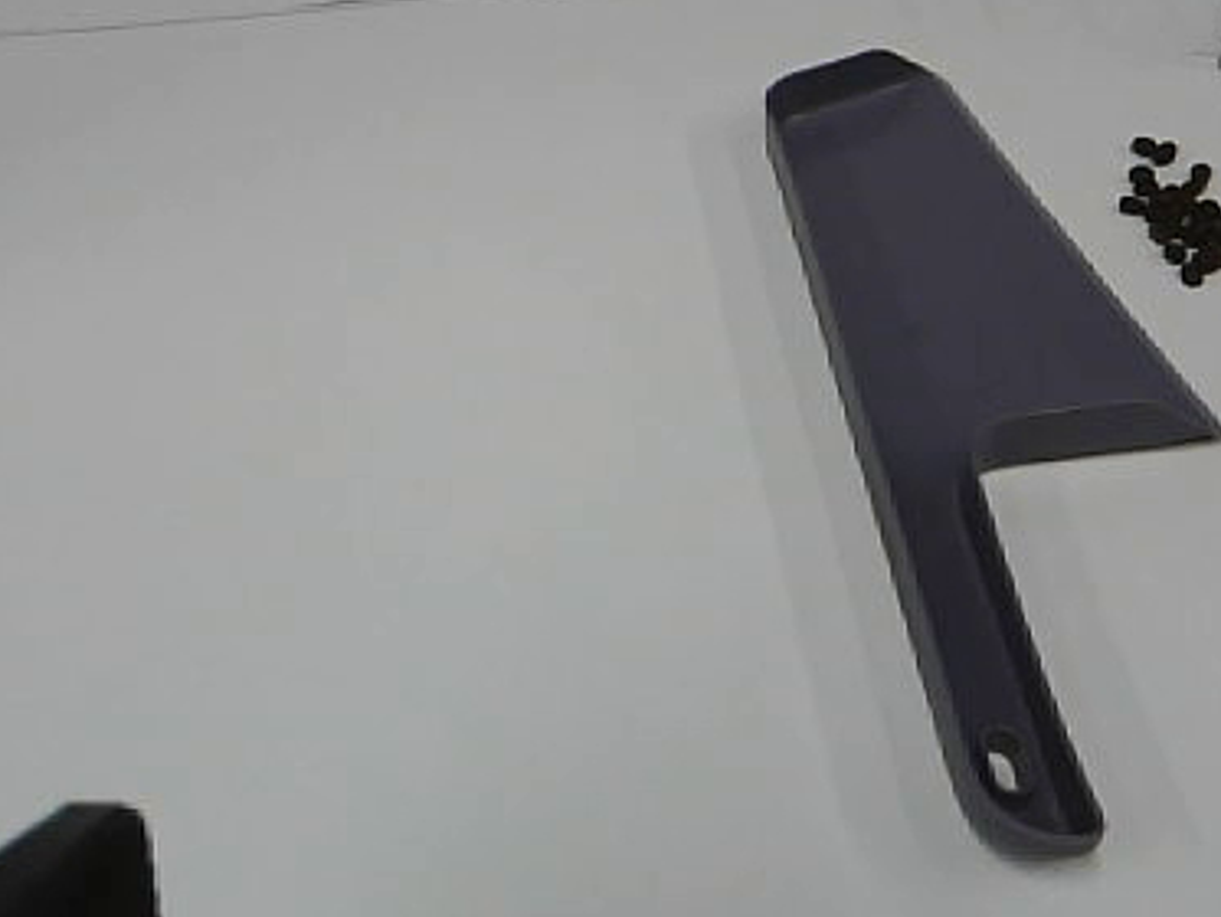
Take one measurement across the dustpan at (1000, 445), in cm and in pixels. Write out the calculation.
Real size ≈ 11.1 cm
Edges: (864, 485), (1194, 389)
Size in pixels = √((1194 − 864)² + (485 − 389)²) = 344 px
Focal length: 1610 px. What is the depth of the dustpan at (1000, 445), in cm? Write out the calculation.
Distance from the camera = focal length × real size ÷ size in pixels = 1610 × 11.1 ÷ 344 = 52.0 cm
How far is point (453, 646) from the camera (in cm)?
43.9
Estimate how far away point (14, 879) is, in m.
0.101
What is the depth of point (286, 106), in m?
0.607
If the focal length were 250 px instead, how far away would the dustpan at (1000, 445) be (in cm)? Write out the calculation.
Distance from the camera = focal length × real size ÷ size in pixels = 250 × 11.1 ÷ 344 = 8.1 cm
